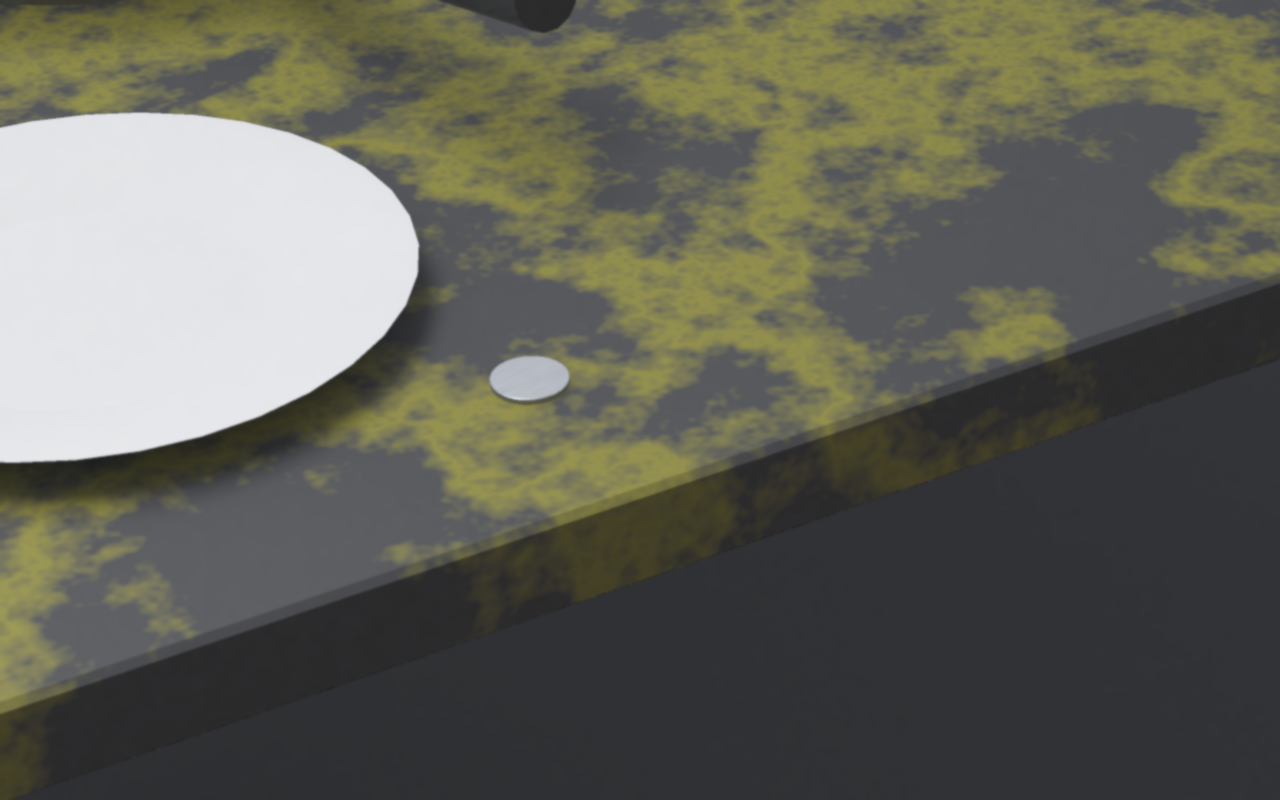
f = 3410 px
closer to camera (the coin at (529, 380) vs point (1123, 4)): the coin at (529, 380)
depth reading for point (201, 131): 1.03 m
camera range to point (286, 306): 0.96 m
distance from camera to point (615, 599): 2.35 m
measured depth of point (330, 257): 0.97 m
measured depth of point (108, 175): 1.02 m
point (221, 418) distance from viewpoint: 0.89 m
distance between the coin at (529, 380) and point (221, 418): 0.09 m
